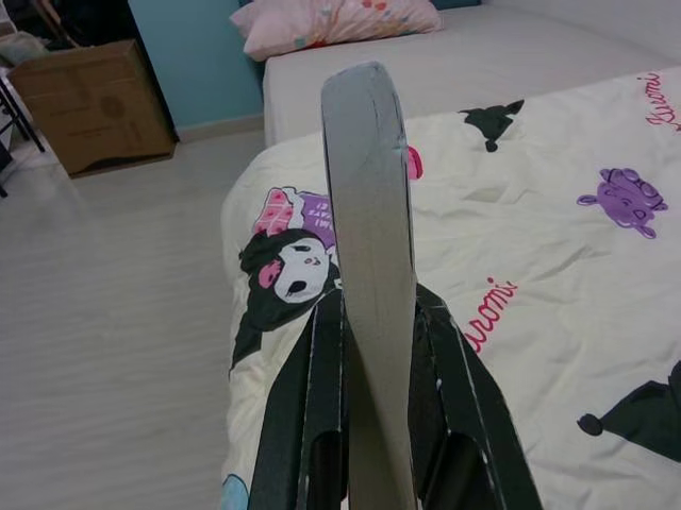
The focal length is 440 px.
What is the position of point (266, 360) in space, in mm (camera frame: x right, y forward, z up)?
(-83, 451, -108)

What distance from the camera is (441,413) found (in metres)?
0.068

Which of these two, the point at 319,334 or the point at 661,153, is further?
the point at 661,153

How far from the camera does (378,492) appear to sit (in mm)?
87

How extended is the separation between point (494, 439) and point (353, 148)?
0.055 m

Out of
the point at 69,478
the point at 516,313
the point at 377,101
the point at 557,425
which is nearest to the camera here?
the point at 377,101

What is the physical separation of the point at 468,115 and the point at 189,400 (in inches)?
29.36

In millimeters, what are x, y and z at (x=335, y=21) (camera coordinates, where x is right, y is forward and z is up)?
(-35, 1290, 697)

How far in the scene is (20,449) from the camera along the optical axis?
840mm

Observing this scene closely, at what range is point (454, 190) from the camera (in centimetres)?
55.5

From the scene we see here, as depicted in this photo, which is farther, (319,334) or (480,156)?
(480,156)

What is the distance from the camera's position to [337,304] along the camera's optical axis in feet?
0.288

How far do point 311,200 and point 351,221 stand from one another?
48.2 centimetres

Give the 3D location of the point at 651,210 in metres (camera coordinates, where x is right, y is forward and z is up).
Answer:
(0.354, 0.509, 0.053)

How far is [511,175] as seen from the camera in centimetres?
56.8

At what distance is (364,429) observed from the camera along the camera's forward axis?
0.276ft

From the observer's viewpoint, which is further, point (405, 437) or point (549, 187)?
point (549, 187)

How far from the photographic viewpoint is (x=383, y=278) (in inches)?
3.15

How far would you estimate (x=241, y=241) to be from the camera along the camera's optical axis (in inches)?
24.04

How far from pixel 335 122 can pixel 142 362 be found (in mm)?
1016

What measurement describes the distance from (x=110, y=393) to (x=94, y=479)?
0.561ft

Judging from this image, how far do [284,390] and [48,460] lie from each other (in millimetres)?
997

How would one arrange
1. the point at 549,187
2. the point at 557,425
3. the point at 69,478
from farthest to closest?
the point at 69,478 > the point at 549,187 > the point at 557,425
